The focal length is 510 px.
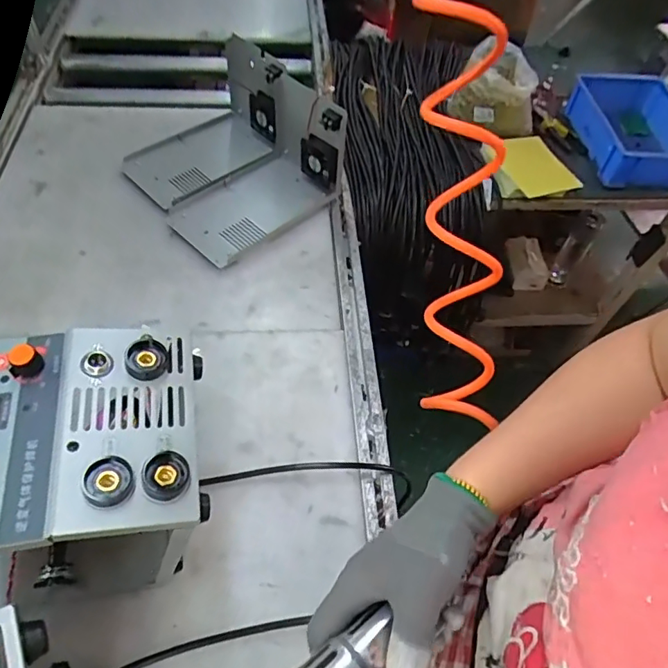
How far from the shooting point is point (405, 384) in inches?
50.04

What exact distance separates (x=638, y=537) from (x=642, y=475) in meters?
0.029

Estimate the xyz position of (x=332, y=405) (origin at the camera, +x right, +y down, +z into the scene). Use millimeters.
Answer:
(-2, 98, 709)

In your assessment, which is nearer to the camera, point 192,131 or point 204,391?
point 204,391

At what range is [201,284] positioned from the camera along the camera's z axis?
0.799 meters

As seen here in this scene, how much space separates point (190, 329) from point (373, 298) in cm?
38.8

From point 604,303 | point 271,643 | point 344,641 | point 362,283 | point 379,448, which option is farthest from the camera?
point 604,303

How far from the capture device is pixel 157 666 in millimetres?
520

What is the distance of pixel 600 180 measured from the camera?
3.553 feet

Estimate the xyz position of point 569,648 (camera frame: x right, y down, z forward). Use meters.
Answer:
(0.100, 0.133, 0.218)

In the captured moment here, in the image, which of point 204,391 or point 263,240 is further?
point 263,240

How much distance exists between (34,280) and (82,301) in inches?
3.25

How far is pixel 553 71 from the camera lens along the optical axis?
1.369 metres

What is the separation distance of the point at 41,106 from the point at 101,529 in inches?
39.59

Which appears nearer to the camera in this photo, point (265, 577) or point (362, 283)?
point (265, 577)

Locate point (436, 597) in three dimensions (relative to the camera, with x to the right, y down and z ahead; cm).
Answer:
(6.3, 16.1, 31.5)

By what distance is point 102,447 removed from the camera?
352 mm

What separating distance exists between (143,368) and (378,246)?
643 mm

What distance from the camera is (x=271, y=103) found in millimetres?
911

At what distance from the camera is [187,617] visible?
0.545m

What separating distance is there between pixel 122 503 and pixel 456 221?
0.861 meters

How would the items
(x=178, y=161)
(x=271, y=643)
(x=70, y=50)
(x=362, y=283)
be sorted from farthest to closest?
(x=70, y=50) > (x=178, y=161) > (x=362, y=283) > (x=271, y=643)

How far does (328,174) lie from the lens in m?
0.911
